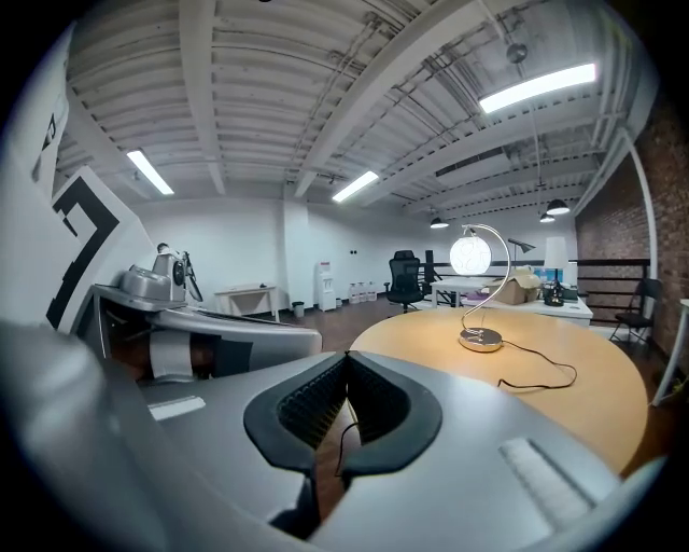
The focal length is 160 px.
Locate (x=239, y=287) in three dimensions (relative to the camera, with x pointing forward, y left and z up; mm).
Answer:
(2706, 1983, -271)

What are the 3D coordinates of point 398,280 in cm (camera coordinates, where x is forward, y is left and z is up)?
(266.1, -88.3, -13.6)

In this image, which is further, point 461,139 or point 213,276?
point 213,276

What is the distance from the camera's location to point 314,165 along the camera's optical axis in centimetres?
230.3

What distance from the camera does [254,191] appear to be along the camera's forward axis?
10.192ft

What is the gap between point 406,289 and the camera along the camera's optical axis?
2.608 metres

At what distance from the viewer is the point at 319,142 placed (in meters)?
1.940

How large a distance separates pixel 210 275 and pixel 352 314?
307.4 cm

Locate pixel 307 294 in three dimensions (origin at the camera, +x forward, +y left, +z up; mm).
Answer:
(3709, 906, -515)

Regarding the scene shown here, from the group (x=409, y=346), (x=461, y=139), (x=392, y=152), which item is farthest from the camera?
(x=392, y=152)

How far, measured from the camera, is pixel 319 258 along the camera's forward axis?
3932 mm

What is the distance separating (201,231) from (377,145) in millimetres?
3713

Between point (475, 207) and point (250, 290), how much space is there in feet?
21.465

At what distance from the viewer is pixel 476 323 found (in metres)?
0.600

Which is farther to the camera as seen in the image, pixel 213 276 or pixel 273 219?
pixel 273 219

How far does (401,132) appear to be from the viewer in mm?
1938

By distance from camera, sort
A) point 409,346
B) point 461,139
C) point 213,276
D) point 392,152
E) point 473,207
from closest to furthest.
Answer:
point 409,346 < point 461,139 < point 392,152 < point 213,276 < point 473,207

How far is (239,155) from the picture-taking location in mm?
2115

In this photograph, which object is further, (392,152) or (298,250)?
(298,250)

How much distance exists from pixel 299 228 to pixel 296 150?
64.11 inches

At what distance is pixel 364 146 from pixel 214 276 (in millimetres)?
3752

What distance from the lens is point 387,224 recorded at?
4906 mm

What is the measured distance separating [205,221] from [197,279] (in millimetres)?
1204
